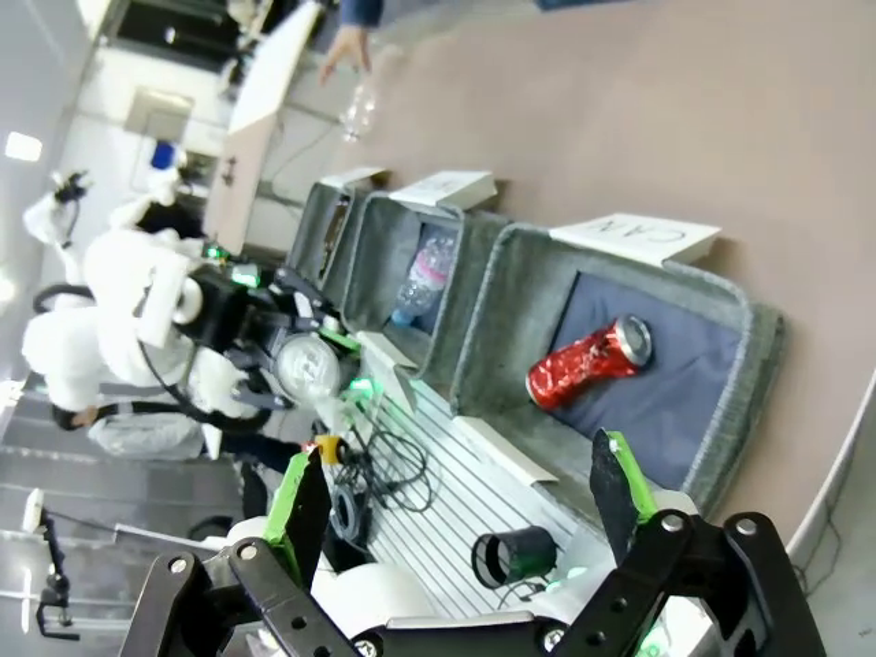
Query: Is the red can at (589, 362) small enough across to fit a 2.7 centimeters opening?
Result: no
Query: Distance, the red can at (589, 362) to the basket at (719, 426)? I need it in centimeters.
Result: 17.2 centimeters
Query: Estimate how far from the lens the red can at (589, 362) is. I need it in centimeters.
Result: 46.6 centimeters
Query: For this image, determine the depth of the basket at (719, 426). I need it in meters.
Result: 0.305 meters
